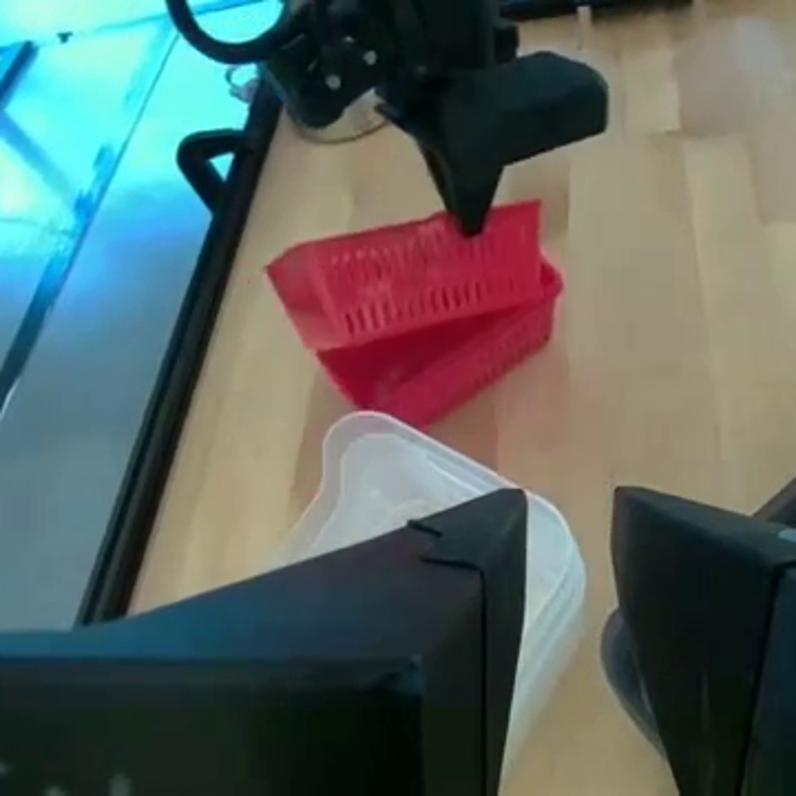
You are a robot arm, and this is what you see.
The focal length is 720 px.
Q1. Which way to the red basket at (392, 279) from the tool tip, left or right?
A1. Left.

Q2. What forward distance along the approach axis separates the fingertips from the red basket at (392, 279)? No need to be exact.
A2. Roughly 332 mm.

